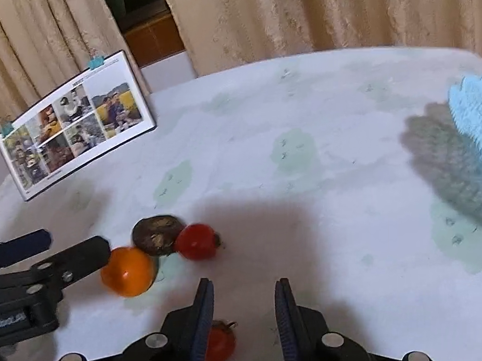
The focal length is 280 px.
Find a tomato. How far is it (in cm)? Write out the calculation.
Location: (197, 241)
Endpoints: (180, 232), (215, 252)
Size in the image = √((215 - 180)² + (252 - 232)²) = 40 px
Actual size ≈ 2.8 cm
Distance from the camera = focal length × actual size / size in the image = 280 × 2.8 / 40 = 19.6 cm
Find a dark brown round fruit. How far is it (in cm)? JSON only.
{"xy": [156, 233], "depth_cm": 19.6}
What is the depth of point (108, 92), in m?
0.380
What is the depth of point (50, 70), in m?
0.592
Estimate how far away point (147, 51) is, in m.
0.670
